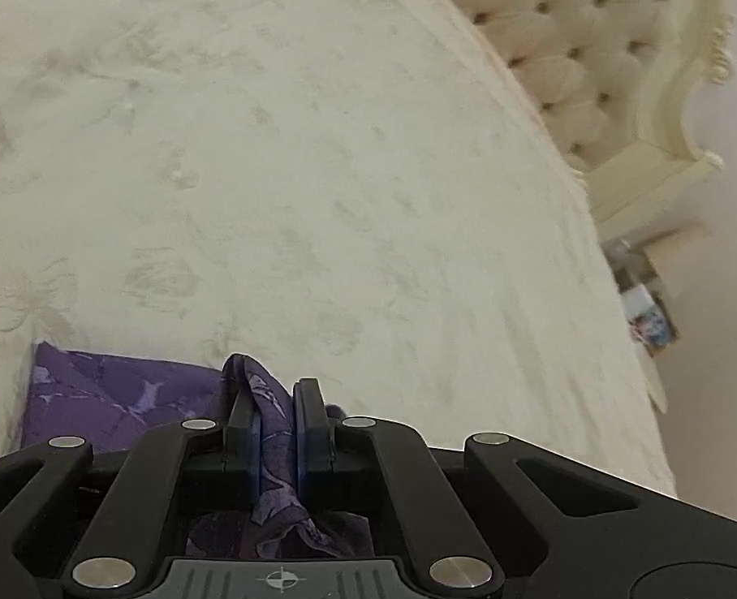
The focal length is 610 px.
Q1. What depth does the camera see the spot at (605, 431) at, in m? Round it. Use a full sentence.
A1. From where the picture was taken, the spot at (605, 431) is about 0.84 m away.

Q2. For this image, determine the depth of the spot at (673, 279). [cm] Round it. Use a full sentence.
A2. The spot at (673, 279) has a depth from the camera of 174 cm.

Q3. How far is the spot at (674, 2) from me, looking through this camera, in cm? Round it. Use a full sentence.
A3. The estimated depth of the spot at (674, 2) from the camera is 129 cm.

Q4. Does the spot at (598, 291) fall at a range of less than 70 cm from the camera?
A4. no

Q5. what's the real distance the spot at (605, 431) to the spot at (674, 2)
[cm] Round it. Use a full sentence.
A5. In the real scene, the spot at (605, 431) and the spot at (674, 2) are separated by 117 cm, point to point.

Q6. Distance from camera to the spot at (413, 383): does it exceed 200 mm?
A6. yes

